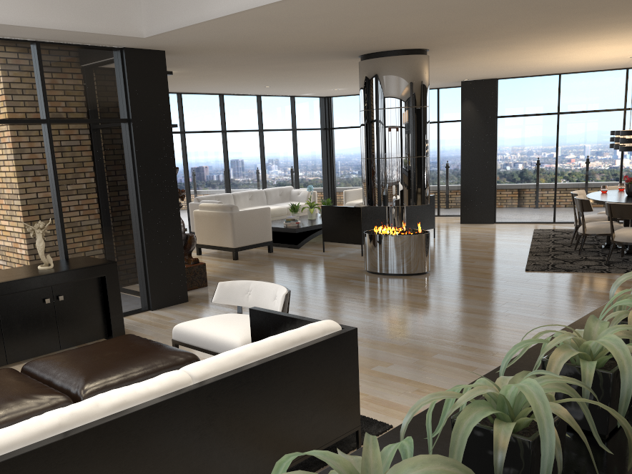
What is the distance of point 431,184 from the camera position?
1415cm

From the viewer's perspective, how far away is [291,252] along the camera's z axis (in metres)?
10.3

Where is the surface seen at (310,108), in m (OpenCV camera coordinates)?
(-0.12, -2.85, 14.37)

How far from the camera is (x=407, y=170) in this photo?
7859mm

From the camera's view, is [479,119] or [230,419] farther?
[479,119]

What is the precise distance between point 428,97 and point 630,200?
3108 mm

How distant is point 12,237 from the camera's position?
583 centimetres

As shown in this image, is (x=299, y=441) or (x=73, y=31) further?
(x=73, y=31)

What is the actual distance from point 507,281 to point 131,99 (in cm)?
469

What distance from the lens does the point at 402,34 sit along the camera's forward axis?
6.61m

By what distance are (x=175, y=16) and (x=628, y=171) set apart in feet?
30.0

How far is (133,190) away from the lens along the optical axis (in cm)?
672

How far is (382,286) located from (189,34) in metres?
3.51

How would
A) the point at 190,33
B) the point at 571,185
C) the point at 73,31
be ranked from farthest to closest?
the point at 571,185 > the point at 190,33 > the point at 73,31

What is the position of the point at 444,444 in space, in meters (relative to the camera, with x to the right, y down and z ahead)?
(0.27, 0.44, 1.30)

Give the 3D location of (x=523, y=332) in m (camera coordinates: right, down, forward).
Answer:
(1.83, 0.84, 5.52)

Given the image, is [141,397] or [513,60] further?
[513,60]

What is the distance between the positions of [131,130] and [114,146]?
0.79 feet

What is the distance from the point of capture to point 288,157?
13960mm

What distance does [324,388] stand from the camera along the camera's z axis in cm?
313

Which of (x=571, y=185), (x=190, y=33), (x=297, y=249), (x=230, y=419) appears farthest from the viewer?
(x=571, y=185)

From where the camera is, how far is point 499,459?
0.99 metres

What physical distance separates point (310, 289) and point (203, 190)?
5410 millimetres
